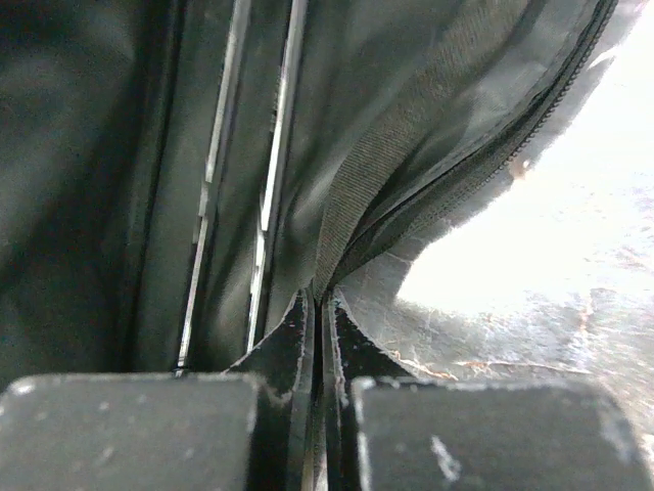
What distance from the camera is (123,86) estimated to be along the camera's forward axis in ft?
0.546

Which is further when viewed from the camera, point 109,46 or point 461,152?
point 109,46

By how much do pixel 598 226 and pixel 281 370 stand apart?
10.1 centimetres

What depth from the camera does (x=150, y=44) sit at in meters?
0.173

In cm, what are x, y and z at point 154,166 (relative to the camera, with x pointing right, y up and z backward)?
(-7.0, 3.2, -17.9)

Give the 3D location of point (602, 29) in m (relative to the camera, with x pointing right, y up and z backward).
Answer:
(0.079, 0.062, -0.126)

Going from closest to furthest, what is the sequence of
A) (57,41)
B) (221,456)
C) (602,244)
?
(221,456), (602,244), (57,41)

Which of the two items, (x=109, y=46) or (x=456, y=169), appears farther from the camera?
(x=109, y=46)

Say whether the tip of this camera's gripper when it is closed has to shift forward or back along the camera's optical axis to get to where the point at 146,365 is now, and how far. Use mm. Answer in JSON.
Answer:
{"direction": "forward", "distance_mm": 22}

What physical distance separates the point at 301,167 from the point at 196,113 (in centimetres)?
5.2

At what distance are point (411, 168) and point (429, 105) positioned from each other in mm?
21

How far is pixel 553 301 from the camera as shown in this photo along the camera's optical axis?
12.9cm

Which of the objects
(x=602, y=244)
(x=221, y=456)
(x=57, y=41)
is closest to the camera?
(x=221, y=456)

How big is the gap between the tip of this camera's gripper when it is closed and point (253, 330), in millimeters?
30

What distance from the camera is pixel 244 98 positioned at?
172mm

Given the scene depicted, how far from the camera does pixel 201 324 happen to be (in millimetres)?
169

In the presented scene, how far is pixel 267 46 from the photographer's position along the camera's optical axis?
0.170 metres

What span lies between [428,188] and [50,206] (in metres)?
0.125

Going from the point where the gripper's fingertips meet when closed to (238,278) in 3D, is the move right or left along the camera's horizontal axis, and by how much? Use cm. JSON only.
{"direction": "left", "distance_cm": 3.2}

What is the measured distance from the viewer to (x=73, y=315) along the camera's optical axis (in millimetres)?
152

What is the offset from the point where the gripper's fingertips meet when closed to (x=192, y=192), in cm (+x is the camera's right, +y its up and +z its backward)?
(-5.1, 3.8, -2.7)

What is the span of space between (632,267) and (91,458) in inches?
5.35

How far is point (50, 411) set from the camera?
1.27 inches

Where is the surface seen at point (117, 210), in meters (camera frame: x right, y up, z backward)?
(-0.082, 0.014, -0.172)

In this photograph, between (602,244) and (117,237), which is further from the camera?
(117,237)

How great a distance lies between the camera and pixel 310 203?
0.160 m

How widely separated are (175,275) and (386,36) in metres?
0.119
